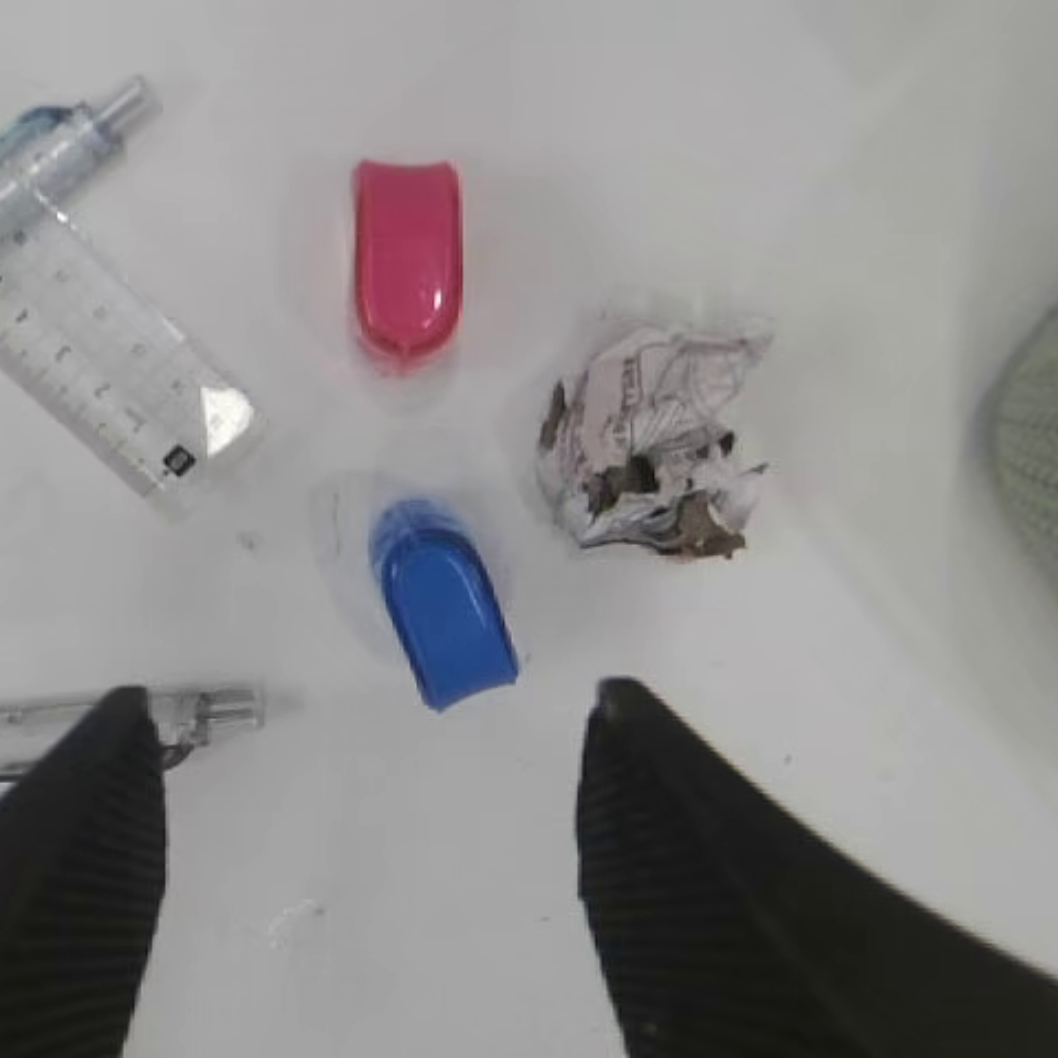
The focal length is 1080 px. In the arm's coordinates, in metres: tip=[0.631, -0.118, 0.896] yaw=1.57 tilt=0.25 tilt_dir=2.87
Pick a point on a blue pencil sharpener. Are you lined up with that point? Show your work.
Blue pencil sharpener: pixel (441, 605)
Going straight down, the gripper lands at: (325, 518)
Error right in the image ≈ 0.018 m
Error up in the image ≈ -0.008 m
Image right, in the arm's axes = (cos(yaw), sin(yaw)) = (cos(1.57), sin(1.57)) = (0.001, 1.000)
Image up, in the arm's axes = (-sin(yaw), cos(yaw)) = (-1.000, 0.001)
Move = error right × image right + error up × image up = 0.018 × (0.001, 1.000) + (-0.008) × (-1.000, 0.001) = (0.008, 0.018) m
Target = tip + move = (0.631, -0.118) + (0.008, 0.018) = (0.639, -0.100) m
Length of the move = √(0.008² + 0.018²) = 0.01970 m
Lined up (within 0.02 m)? 0.01970 < 0.02, so yes
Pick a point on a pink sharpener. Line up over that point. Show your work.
Pink sharpener: pixel (404, 256)
Going straight down, the gripper lands at: (325, 518)
Error right in the image ≈ 0.012 m
Error up in the image ≈ 0.052 m
Image right, in the arm's axes = (cos(yaw), sin(yaw)) = (cos(1.57), sin(1.57)) = (0.001, 1.000)
Image up, in the arm's axes = (-sin(yaw), cos(yaw)) = (-1.000, 0.001)
Move = error right × image right + error up × image up = 0.012 × (0.001, 1.000) + 0.052 × (-1.000, 0.001) = (-0.052, 0.012) m
Target = tip + move = (0.631, -0.118) + (-0.052, 0.012) = (0.579, -0.106) m
Length of the move = √((-0.052)² + 0.012²) = 0.053 m
Lined up before the move (within 0.02 m)? 0.053 ≥ 0.02, so no
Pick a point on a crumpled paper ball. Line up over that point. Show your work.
Crumpled paper ball: pixel (651, 435)
Going straight down, the gripper lands at: (325, 518)
Error right in the image ≈ 0.056 m
Error up in the image ≈ 0.021 m
Image right, in the arm's axes = (cos(yaw), sin(yaw)) = (cos(1.57), sin(1.57)) = (0.001, 1.000)
Image up, in the arm's axes = (-sin(yaw), cos(yaw)) = (-1.000, 0.001)
Move = error right × image right + error up × image up = 0.056 × (0.001, 1.000) + 0.021 × (-1.000, 0.001) = (-0.021, 0.056) m
Target = tip + move = (0.631, -0.118) + (-0.021, 0.056) = (0.610, -0.062) m
Length of the move = √((-0.021)² + 0.056²) = 0.060 m
Lined up before the move (within 0.02 m)? 0.060 ≥ 0.02, so no
